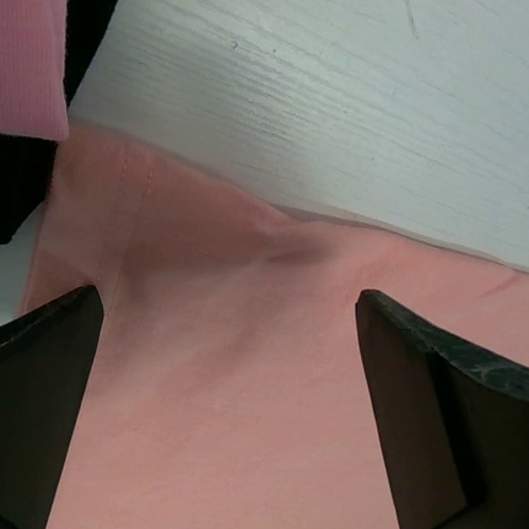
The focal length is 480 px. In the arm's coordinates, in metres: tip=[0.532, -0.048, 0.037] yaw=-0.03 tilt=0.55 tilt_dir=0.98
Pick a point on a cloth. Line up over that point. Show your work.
Cloth: pixel (226, 421)
Going straight down, the gripper lands at: (214, 278)
Offset right in the picture ≈ 0.003 m
Offset up in the picture ≈ -0.066 m
Picture right, in the arm's axes = (cos(yaw), sin(yaw)) = (cos(-0.03), sin(-0.03)) = (1.000, -0.030)
Picture up, in the arm's axes = (-sin(yaw), cos(yaw)) = (0.030, 1.000)
Move = offset right · picture right + offset up · picture up = 0.003 · (1.000, -0.030) + (-0.066) · (0.030, 1.000) = (0.001, -0.066) m
New position = tip + move = (0.532, -0.048) + (0.001, -0.066) = (0.533, -0.114) m
Length of the move = √(0.001² + (-0.066)²) = 0.066 m
Already lined up (within 0.02 m)? 0.066 ≥ 0.02, so no
